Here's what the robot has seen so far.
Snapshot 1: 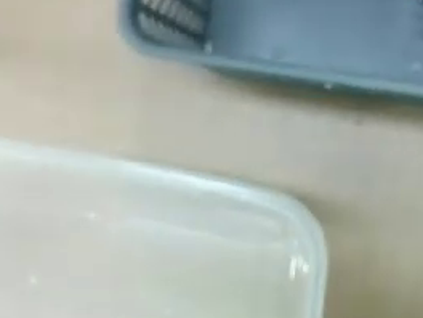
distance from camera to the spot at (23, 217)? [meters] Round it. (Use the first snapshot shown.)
0.44 m

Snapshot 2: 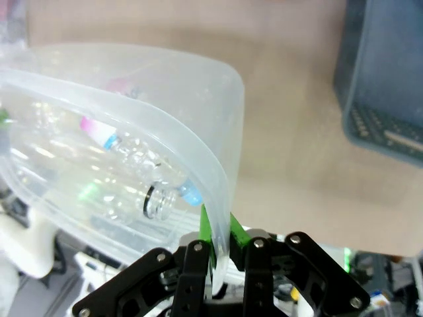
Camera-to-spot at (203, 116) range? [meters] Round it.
0.31 m

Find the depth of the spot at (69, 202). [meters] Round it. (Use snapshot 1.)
0.43 m

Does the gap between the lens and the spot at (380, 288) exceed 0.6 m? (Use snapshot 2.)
yes

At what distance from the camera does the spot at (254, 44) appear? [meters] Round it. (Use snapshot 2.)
0.29 m

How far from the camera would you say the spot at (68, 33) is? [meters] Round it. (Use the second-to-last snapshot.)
0.44 m

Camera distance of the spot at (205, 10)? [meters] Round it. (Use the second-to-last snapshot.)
0.40 m

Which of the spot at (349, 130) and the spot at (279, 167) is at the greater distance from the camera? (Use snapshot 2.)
the spot at (279, 167)

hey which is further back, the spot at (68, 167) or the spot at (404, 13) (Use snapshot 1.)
the spot at (68, 167)

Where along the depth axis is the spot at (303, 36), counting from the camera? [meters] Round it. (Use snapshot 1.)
0.39 m

